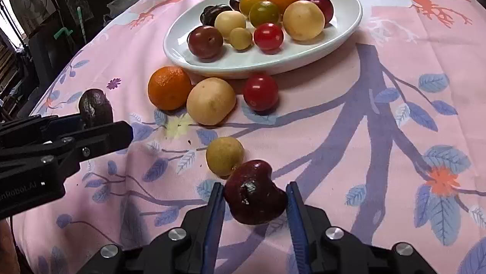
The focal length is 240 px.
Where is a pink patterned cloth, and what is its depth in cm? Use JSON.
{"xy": [422, 134], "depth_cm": 15.3}
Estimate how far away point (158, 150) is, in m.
0.201
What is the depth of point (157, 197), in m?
0.170
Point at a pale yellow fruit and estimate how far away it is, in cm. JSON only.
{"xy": [212, 98], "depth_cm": 19.2}
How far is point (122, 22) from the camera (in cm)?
50.1
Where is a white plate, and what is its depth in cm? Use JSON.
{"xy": [179, 28], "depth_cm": 30.6}
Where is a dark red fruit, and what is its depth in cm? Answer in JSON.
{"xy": [254, 198], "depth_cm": 10.9}
